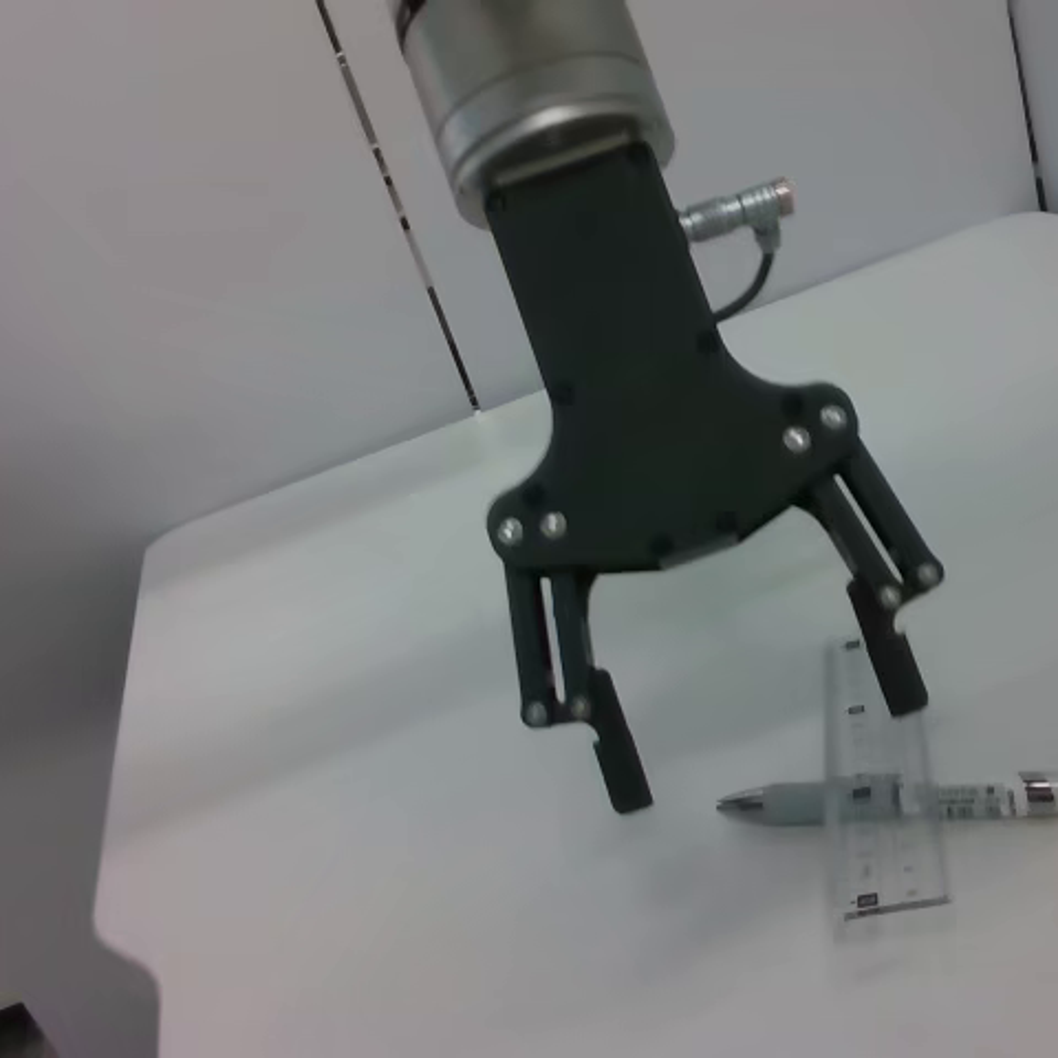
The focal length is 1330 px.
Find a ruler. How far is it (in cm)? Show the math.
Pixel: (884, 854)
Opposite edges: (826, 783), (929, 772)
Size in pixels = sqrt((929 - 826)^2 + (783 - 772)^2) = 104 px
Actual size ≈ 3.0 cm
Depth = focal length * actual size / size in pixels = 1330 * 3.0 / 104 = 38.4 cm
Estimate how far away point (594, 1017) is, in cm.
34.0
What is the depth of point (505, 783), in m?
0.447
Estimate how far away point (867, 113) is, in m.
0.848
